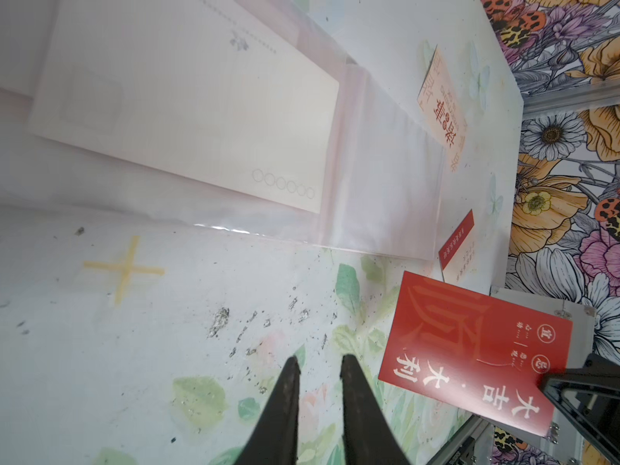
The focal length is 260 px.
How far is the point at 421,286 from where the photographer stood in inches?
9.02

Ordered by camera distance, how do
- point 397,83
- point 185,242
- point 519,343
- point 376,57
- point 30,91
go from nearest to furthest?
point 30,91 → point 185,242 → point 519,343 → point 376,57 → point 397,83

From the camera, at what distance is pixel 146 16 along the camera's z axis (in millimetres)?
122

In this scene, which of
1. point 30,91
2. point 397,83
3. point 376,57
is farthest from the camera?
point 397,83

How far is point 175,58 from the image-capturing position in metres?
0.129

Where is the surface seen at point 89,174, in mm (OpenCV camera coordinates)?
(-95, -24, 117)

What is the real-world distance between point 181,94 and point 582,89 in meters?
0.877

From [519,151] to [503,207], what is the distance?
0.230 metres

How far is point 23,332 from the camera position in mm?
115

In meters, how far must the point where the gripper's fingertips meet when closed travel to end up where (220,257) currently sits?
0.097

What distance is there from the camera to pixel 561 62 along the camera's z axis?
0.518 meters

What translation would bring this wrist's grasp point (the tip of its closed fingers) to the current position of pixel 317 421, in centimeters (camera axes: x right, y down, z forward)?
(0.1, 10.7, 13.6)

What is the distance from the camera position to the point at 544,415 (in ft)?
0.674

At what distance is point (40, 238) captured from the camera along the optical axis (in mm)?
115

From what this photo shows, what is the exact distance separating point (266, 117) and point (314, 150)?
0.042 meters

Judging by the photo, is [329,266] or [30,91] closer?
[30,91]

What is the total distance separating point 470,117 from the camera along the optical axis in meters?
0.414

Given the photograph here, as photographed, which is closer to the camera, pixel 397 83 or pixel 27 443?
pixel 27 443

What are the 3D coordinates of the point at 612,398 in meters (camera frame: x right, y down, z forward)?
(0.233, 0.120, 0.191)

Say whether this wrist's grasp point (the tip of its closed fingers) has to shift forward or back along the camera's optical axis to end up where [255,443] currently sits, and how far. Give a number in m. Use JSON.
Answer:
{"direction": "back", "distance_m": 0.034}

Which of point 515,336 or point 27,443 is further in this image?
point 515,336

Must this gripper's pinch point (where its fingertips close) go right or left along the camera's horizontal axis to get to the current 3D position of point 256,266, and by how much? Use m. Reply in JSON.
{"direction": "left", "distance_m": 0.042}

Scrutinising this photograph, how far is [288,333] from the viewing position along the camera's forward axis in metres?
0.204

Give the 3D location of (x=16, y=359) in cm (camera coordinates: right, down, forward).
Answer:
(-11.9, 4.8, 11.4)

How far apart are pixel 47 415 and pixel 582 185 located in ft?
3.004

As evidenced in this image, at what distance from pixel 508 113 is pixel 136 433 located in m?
0.768

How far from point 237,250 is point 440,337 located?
18.3 cm
